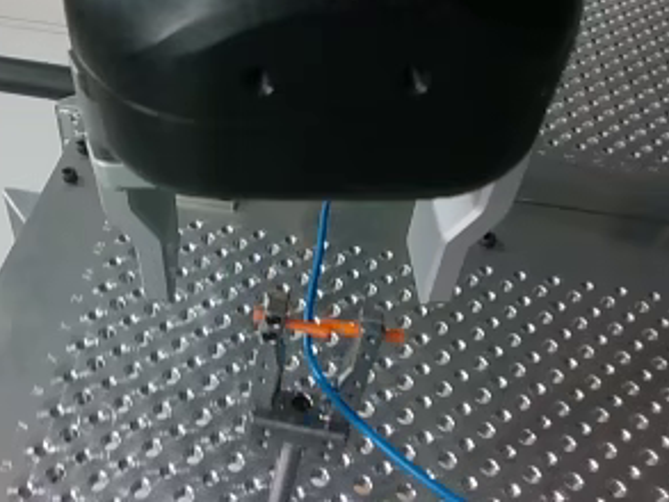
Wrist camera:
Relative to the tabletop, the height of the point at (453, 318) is 0mm.
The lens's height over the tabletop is 309mm.
